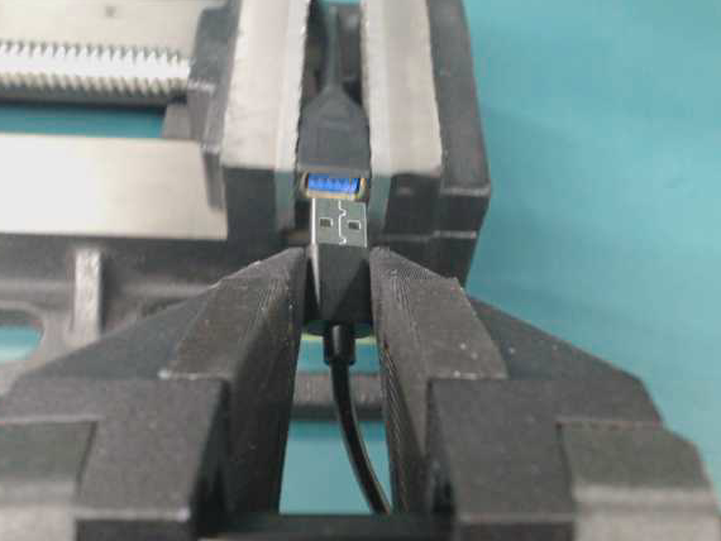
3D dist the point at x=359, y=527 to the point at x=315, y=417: 13 cm
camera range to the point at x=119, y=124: 27 cm
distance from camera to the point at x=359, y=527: 8 cm
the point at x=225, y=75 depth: 21 cm
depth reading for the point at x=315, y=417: 21 cm
